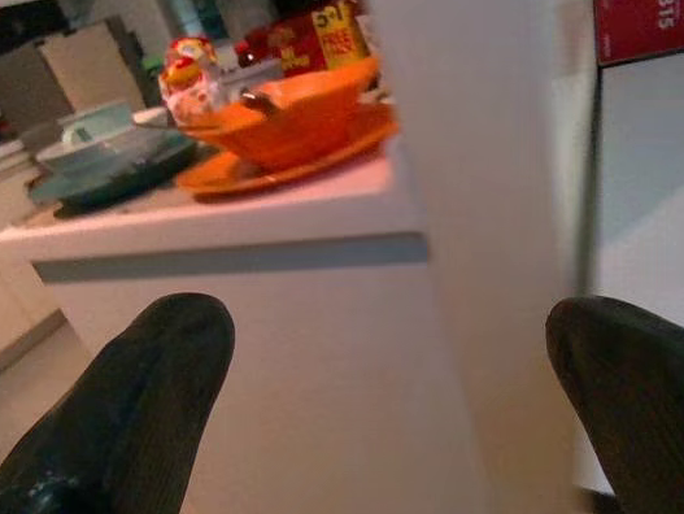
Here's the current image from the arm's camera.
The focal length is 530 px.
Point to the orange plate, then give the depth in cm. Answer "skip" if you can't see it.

(268, 168), 46.5 centimeters

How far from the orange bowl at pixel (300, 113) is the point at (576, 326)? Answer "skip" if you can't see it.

roughly 35.7 centimeters

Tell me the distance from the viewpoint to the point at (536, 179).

roughly 29.6 centimeters

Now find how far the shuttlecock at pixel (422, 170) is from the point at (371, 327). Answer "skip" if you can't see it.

skip

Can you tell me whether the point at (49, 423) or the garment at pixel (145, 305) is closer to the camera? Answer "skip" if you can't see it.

skip

